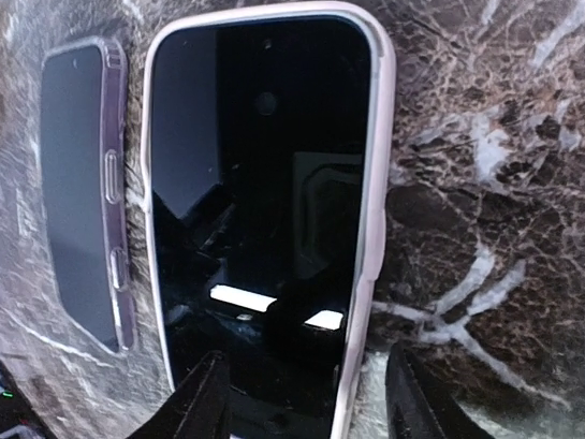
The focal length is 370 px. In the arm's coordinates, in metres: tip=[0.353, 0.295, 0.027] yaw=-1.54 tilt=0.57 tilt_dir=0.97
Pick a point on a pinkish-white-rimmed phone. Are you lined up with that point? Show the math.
Pinkish-white-rimmed phone: at (268, 100)
Where the gripper would land: (314, 363)
Offset right in the image ≈ -0.011 m
Offset up in the image ≈ 0.072 m
Image right, in the arm's axes = (cos(yaw), sin(yaw)) = (cos(-1.54), sin(-1.54)) = (0.031, -1.000)
Image up, in the arm's axes = (-sin(yaw), cos(yaw)) = (1.000, 0.031)
Move = offset right * image right + offset up * image up = -0.011 * (0.031, -1.000) + 0.072 * (1.000, 0.031) = (0.072, 0.013) m
Goal = tip + move = (0.353, 0.295) + (0.072, 0.013) = (0.425, 0.308) m
Distance to move = sqrt(0.072^2 + 0.013^2) = 0.073 m
Lined up (within 0.02 m)? 0.073 >= 0.02, so no
